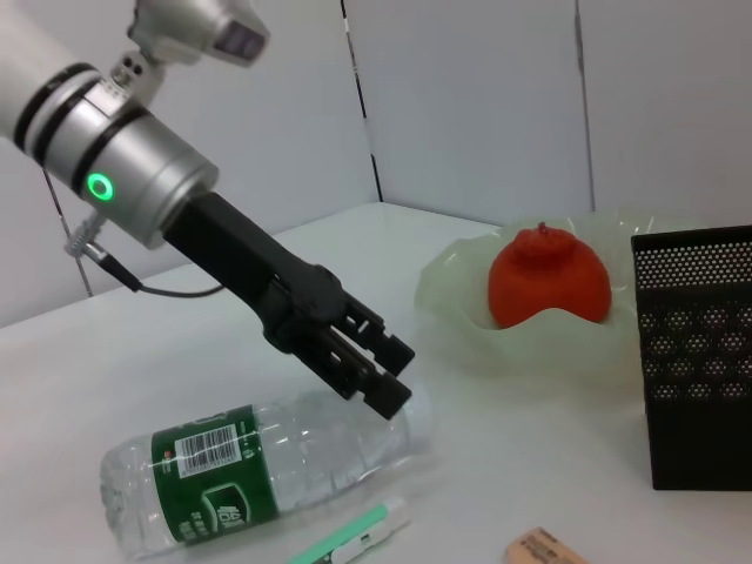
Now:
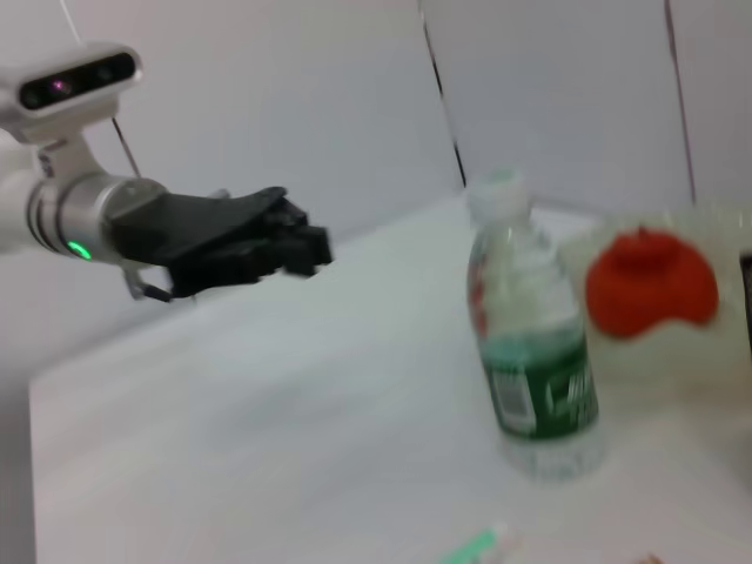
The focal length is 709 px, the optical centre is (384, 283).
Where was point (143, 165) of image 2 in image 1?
hidden
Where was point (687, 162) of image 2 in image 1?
[589, 176]
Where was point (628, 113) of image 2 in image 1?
[536, 127]
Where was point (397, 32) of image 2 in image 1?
[321, 38]
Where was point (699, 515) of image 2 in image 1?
[581, 486]
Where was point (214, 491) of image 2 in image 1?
[90, 470]
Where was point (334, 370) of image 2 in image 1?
[232, 358]
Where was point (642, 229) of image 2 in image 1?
[542, 225]
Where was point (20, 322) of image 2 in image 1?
out of view
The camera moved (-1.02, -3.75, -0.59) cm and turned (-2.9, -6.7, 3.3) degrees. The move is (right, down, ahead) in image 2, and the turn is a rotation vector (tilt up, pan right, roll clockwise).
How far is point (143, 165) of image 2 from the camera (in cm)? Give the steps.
Match in image 1: hidden, so can't triangulate
Estimated depth ≈ 80.1 cm
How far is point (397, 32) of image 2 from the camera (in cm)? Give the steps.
Match in image 1: (321, 38)
Lens distortion: small
Corrected for the turn = (321, 38) rotated by (2.9, 6.7, -3.3) degrees = (388, 0)
Parallax in y = 0 - 32 = -32 px
Pixels from centre = 0 - 283 = -283 px
Depth = (focal length * move down - pixels from centre * move ahead) / parallax = (709 * (-3.75) - (-283) * (-0.59)) / (-32) = (-2658.75 - 166.97) / (-32) = -2825.72 / (-32) = 88.3 cm
